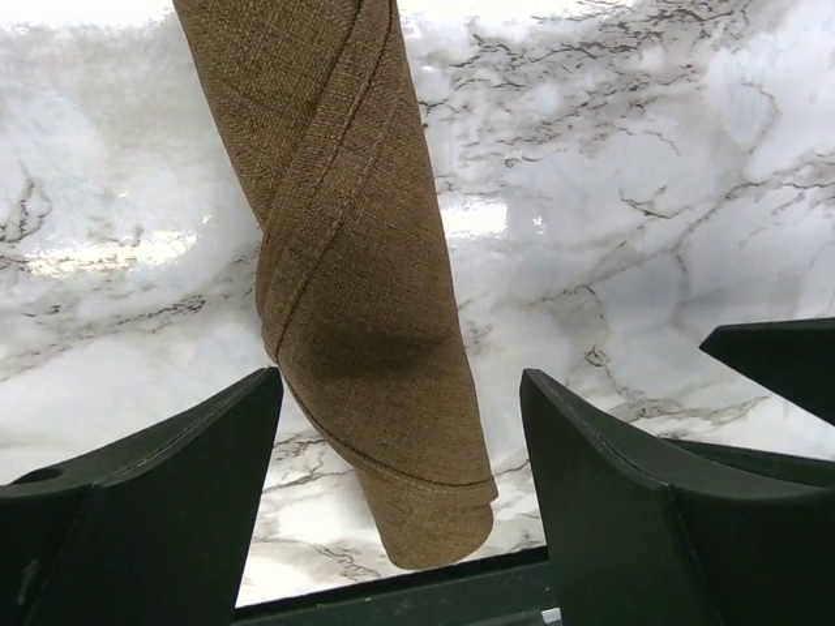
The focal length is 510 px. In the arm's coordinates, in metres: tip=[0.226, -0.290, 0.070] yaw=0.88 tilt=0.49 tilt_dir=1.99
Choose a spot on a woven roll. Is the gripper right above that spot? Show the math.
Woven roll: at (305, 78)
Spot straight below the gripper: (389, 356)
Error right in the image ≈ -0.018 m
Error up in the image ≈ 0.081 m
Image right, in the arm's axes = (cos(yaw), sin(yaw)) = (cos(0.88), sin(0.88)) = (0.637, 0.771)
Image up, in the arm's axes = (-sin(yaw), cos(yaw)) = (-0.771, 0.637)
Move = error right × image right + error up × image up = -0.018 × (0.637, 0.771) + 0.081 × (-0.771, 0.637) = (-0.074, 0.038) m
Target = tip + move = (0.226, -0.290) + (-0.074, 0.038) = (0.152, -0.252) m
Length of the move = √((-0.074)² + 0.038²) = 0.083 m
Lined up (within 0.02 m)? 0.083 ≥ 0.02, so no
